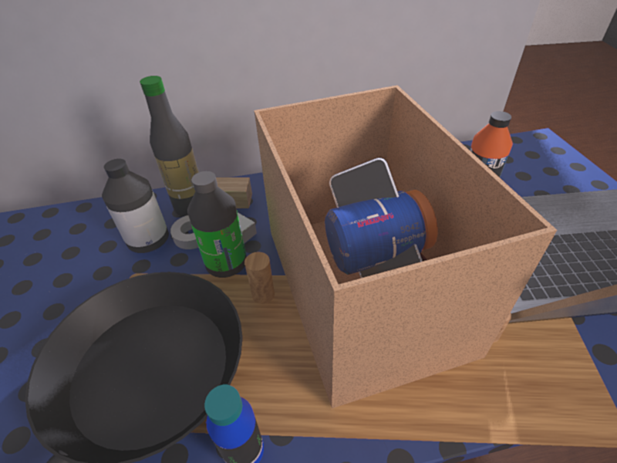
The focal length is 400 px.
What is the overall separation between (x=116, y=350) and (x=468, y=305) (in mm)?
427

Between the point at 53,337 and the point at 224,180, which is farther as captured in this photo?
the point at 224,180

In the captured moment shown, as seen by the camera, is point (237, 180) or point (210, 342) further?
point (237, 180)

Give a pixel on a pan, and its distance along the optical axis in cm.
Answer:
(133,369), 49.0 cm

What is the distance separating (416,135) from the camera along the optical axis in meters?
0.516

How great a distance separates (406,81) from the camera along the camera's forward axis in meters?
0.904

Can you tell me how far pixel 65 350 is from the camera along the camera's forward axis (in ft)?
1.602

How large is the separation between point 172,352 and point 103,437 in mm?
112

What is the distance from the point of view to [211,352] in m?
0.503

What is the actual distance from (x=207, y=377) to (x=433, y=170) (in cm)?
37.5

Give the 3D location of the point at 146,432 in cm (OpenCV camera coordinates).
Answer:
(-17.9, 22.1, 43.6)

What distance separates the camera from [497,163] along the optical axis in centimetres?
64.8

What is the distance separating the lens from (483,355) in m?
0.484

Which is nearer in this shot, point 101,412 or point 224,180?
point 101,412

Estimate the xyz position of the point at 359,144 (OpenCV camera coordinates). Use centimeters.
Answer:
(7.4, -12.8, 58.4)

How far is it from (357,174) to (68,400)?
431 mm

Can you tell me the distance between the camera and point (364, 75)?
0.872 meters

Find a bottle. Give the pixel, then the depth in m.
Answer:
(233, 426), 0.342 m

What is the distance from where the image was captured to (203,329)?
1.729 feet
